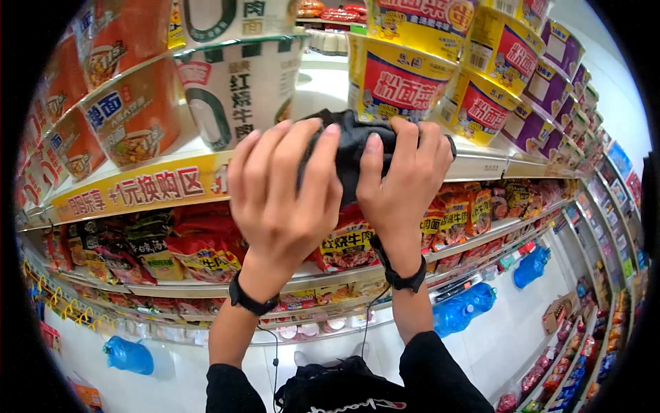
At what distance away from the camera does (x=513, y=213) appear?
1.964ft

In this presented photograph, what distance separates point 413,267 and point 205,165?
0.27 m

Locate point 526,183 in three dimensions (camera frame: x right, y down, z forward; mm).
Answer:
(854, -97, 635)

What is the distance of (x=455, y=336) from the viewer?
3.051ft

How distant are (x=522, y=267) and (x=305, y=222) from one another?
210.8cm

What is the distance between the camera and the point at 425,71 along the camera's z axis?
16.7 centimetres

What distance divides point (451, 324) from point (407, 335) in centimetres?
95.3

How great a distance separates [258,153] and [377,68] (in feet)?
0.51

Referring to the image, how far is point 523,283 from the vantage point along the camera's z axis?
1224 mm

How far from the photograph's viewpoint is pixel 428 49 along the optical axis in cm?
15.5

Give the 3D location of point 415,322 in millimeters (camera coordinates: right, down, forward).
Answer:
(134, 193, 290)

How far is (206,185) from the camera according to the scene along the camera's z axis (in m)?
0.19

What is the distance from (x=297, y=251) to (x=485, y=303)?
1372mm

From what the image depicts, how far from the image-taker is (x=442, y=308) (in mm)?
1071

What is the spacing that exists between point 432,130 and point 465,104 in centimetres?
13.2

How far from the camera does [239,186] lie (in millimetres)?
143

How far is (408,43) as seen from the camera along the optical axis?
15.7cm

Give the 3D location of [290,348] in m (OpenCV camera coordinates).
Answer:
(-0.374, 1.208, 1.455)
